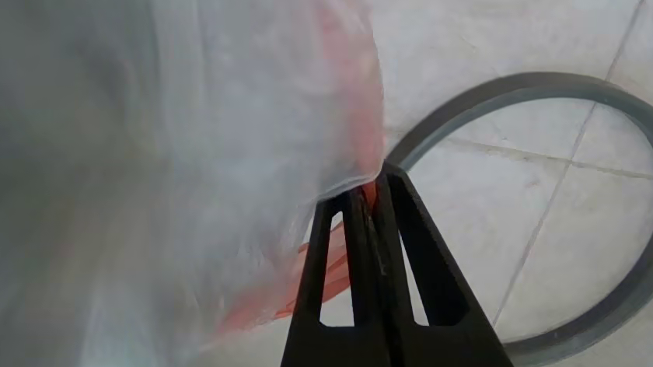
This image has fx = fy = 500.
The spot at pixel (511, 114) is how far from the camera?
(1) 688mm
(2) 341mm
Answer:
2
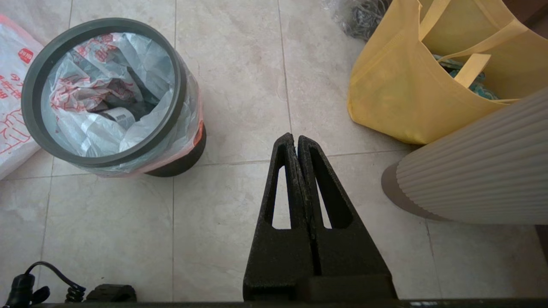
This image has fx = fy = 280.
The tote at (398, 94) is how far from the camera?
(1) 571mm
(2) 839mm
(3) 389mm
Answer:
1
